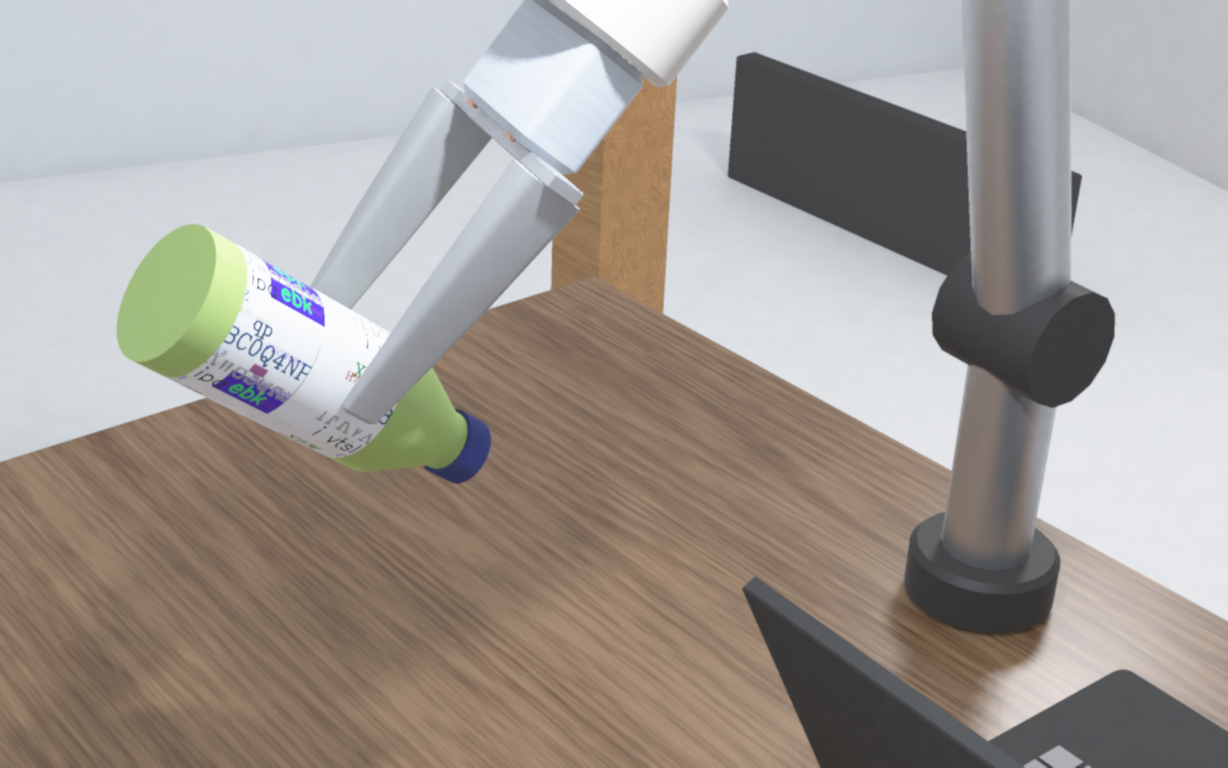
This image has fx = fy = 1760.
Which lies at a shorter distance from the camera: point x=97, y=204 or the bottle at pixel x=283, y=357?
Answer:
the bottle at pixel x=283, y=357
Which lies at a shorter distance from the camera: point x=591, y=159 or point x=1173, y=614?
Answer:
point x=1173, y=614
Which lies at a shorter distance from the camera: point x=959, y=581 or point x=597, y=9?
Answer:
point x=597, y=9
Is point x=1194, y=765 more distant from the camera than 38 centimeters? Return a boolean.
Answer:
true
